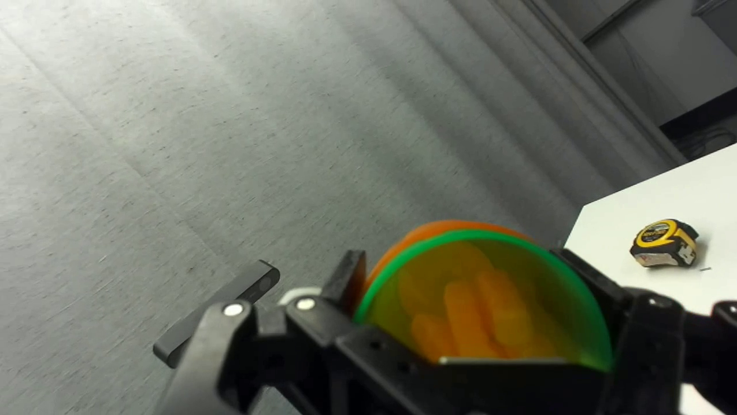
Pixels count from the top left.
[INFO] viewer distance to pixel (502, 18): 1.86 meters
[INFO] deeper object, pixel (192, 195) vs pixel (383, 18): pixel (383, 18)
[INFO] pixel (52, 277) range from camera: 0.88 meters
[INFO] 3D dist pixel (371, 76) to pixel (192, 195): 0.75 meters
